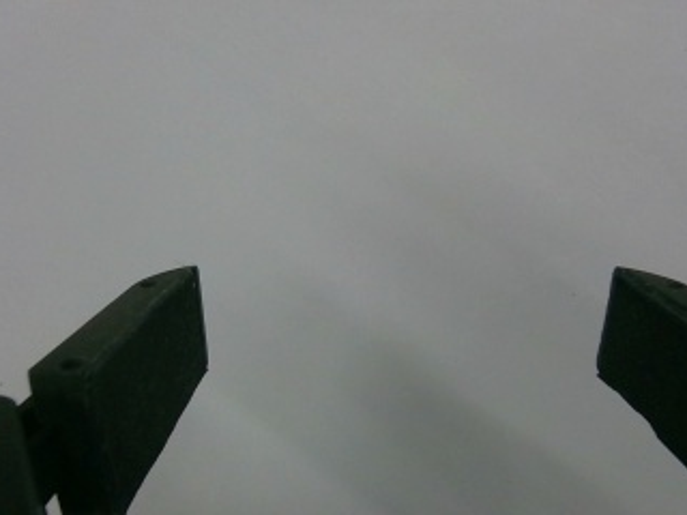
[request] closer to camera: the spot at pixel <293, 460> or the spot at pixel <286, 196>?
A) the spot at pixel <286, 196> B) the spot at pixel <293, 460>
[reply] B
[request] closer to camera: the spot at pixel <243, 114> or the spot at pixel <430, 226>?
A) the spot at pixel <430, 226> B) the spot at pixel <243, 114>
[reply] A
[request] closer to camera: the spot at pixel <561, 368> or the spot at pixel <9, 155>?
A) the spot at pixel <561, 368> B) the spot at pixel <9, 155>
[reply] A
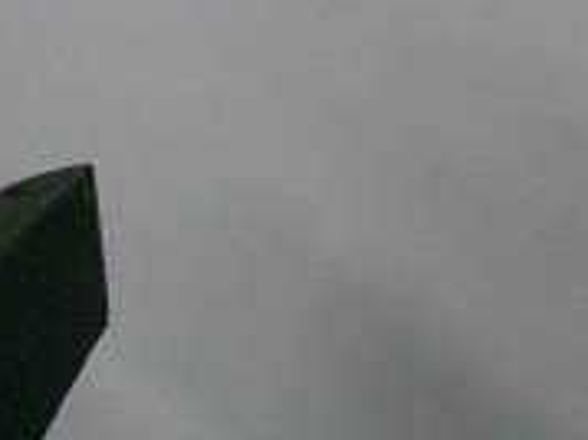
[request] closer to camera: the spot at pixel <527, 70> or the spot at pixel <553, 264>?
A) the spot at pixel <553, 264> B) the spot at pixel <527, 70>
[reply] A
